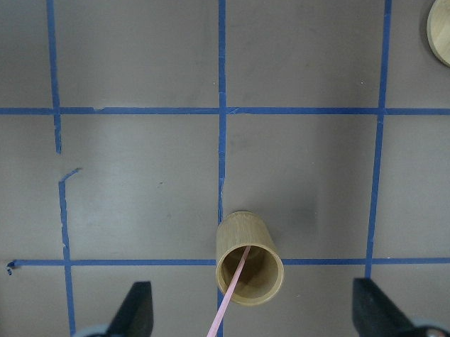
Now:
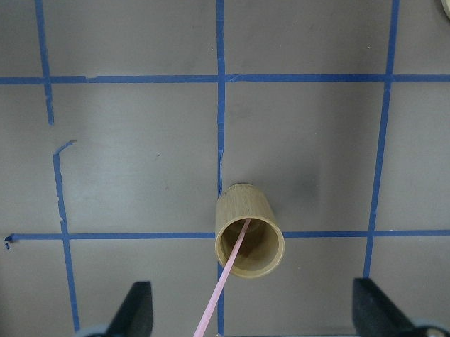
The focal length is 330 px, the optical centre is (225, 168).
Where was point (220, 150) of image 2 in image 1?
[221, 178]
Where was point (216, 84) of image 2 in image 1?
[217, 116]
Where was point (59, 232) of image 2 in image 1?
[62, 258]
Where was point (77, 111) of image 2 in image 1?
[84, 140]
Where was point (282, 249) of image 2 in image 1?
[281, 276]
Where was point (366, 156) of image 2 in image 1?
[362, 185]
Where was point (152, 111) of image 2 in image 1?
[156, 140]
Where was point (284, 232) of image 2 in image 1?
[283, 259]
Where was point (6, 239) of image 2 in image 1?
[8, 265]
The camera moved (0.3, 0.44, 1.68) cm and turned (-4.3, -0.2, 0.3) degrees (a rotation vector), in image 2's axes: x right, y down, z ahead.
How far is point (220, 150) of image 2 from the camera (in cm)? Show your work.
In image 1: (221, 178)
Lens distortion: small
Without the rotation = (221, 178) rotated by (4.3, 0.2, -0.3) degrees = (222, 153)
Disparity in y = 153 - 150 = 3 px, too small to triangulate
Estimated depth ~ 48.9 cm
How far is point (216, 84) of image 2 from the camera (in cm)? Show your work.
In image 1: (217, 116)
Lens distortion: small
Without the rotation = (217, 116) rotated by (4.3, 0.2, -0.3) degrees = (218, 90)
Disparity in y = 90 - 84 = 6 px, too small to triangulate
Estimated depth ~ 46.7 cm
